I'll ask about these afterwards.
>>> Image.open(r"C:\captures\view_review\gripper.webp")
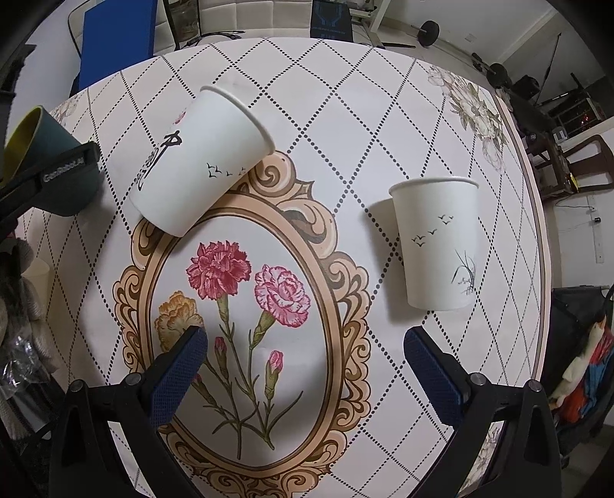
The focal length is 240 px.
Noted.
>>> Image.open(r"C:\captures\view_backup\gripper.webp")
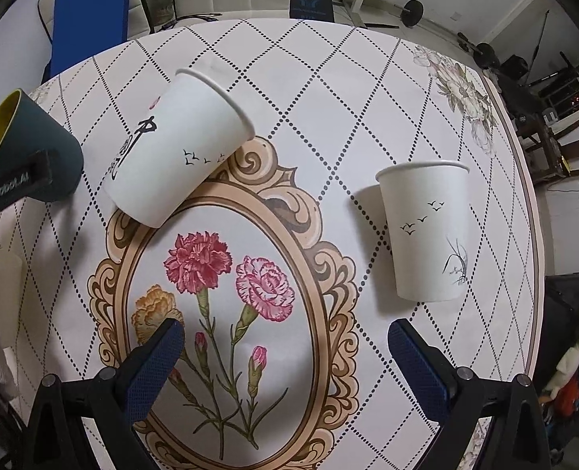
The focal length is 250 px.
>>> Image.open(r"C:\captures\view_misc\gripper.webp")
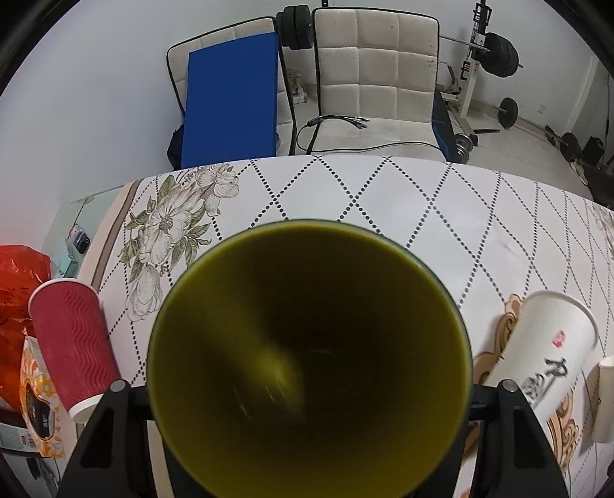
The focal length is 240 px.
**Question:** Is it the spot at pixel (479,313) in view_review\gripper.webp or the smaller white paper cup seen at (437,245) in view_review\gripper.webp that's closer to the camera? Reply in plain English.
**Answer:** That's the smaller white paper cup seen at (437,245) in view_review\gripper.webp.

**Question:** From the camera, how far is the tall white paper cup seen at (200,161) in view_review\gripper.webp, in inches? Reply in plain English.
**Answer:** Looks like 4.6in.

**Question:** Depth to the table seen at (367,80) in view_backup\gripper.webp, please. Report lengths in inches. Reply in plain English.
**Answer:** Approximately 8.1in.

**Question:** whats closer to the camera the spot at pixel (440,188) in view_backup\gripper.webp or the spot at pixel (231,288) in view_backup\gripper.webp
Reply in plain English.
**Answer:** The nearer one is the spot at pixel (440,188) in view_backup\gripper.webp.

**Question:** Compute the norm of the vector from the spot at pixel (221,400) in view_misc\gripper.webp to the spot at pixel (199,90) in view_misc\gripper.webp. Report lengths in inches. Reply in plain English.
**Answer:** roughly 31.4in

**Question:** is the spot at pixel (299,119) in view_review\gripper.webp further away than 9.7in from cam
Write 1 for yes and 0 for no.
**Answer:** 0

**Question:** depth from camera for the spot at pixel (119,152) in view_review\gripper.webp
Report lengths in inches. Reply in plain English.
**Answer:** Maybe 6.4in.

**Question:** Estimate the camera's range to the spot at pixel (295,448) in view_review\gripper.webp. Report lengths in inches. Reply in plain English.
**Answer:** About 6.4in.

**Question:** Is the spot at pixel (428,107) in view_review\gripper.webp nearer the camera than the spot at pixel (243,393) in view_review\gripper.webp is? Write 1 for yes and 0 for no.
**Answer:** 0

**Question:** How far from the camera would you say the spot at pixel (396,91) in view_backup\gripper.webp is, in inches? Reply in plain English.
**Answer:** It's about 8.3in away.

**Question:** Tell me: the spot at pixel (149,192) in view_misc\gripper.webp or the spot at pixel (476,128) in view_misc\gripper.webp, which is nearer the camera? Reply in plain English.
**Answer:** Going with the spot at pixel (149,192) in view_misc\gripper.webp.

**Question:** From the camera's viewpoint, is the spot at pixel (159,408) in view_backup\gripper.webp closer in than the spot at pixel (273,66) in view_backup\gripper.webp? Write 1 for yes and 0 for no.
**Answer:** 1

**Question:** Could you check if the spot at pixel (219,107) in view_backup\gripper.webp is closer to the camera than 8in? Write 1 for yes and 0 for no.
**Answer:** 1

